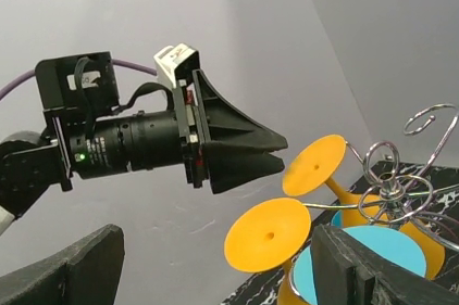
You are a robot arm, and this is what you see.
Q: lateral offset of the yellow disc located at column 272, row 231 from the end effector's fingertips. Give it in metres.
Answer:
0.036 right
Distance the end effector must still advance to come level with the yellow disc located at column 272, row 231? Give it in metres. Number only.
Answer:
0.106
